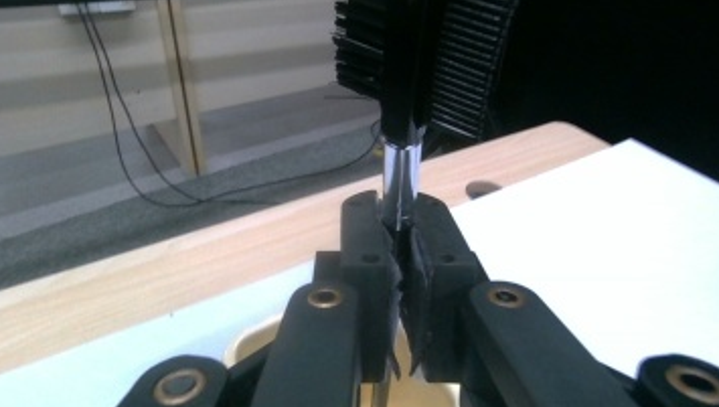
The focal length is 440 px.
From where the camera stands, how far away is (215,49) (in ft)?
4.259

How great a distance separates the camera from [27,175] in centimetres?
143.8

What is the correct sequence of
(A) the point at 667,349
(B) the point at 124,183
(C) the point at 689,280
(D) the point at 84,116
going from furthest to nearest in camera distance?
(B) the point at 124,183 > (D) the point at 84,116 > (C) the point at 689,280 > (A) the point at 667,349

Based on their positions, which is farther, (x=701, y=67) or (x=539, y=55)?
(x=539, y=55)

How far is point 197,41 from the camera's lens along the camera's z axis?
4.115 feet

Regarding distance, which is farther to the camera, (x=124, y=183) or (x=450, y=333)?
(x=124, y=183)

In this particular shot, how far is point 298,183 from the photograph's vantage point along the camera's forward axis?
62.20 inches

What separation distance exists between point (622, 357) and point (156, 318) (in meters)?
0.338

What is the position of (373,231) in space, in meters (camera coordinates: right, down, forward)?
(0.003, 0.006, 0.090)

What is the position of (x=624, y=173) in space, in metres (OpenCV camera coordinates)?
(0.314, -0.036, 0.524)

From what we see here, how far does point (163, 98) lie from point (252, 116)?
631 mm

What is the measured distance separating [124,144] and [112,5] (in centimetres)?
57.6

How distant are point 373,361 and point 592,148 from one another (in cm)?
61.5

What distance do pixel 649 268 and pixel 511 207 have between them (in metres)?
0.130

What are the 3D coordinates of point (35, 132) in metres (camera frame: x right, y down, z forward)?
(-0.843, -0.185, 1.112)

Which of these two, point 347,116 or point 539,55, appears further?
point 347,116

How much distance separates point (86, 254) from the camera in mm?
1232

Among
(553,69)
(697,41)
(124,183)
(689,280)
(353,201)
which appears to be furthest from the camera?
(124,183)

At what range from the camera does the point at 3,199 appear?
52.88 inches

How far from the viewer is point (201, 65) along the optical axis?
4.271 ft

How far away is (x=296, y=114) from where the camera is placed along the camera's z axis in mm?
1949

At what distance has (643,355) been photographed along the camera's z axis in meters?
0.326
